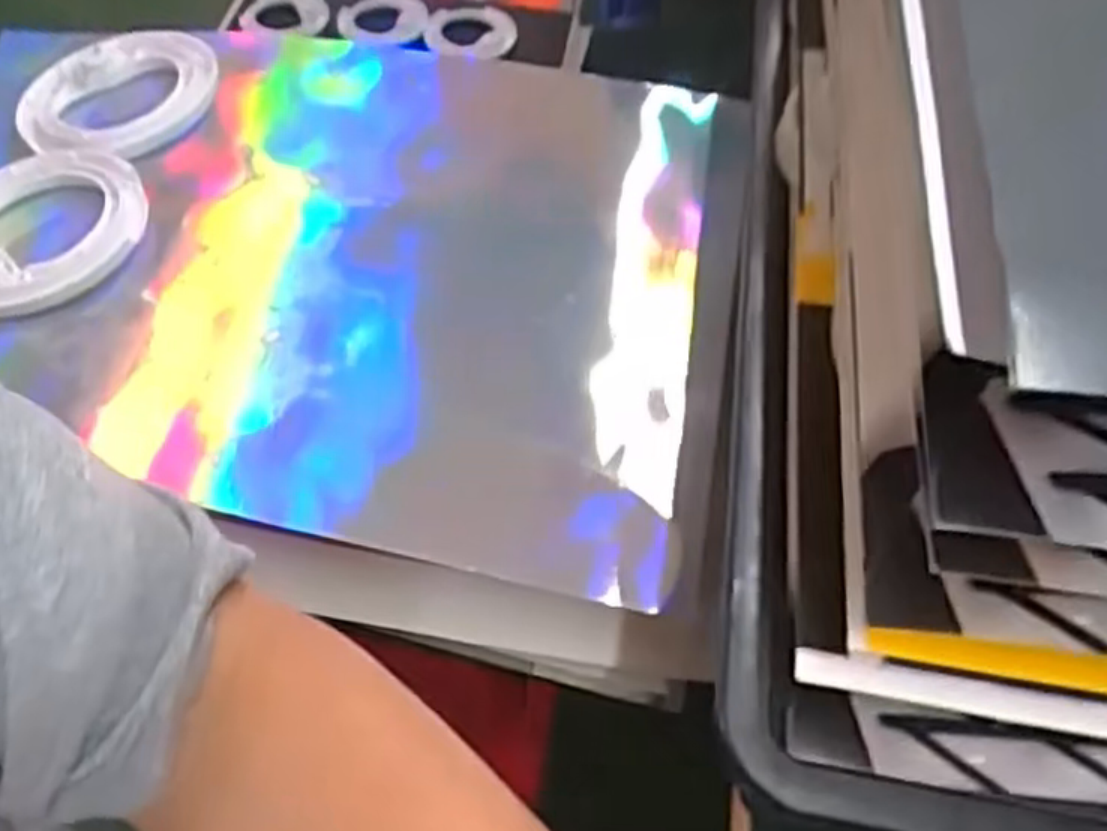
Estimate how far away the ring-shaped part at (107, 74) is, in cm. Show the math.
Edge pixels: (17, 132), (217, 60)
Physical size ≈ 14.0 cm
Size in pixels = √((217 - 17)² + (132 - 60)²) = 213 px
Focal length ≈ 980 px
Depth = focal length · physical size / size in pixels = 980 · 14.0 / 213 = 64.4 cm
